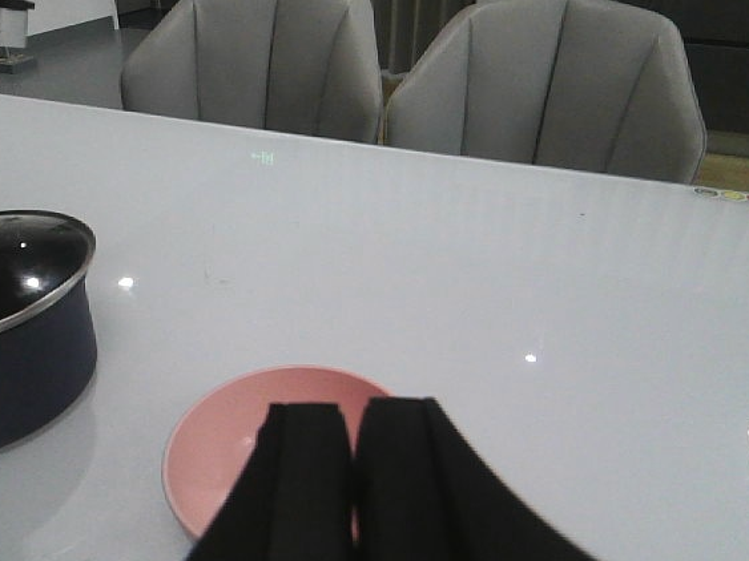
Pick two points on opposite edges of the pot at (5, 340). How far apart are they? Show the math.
True span ≈ 16.2 cm
Edge pixels: (6, 212), (6, 443)
Apparent span = 443 - 212 = 231 px
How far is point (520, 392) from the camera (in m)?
0.48
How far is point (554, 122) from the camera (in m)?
1.11
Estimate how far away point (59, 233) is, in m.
0.46
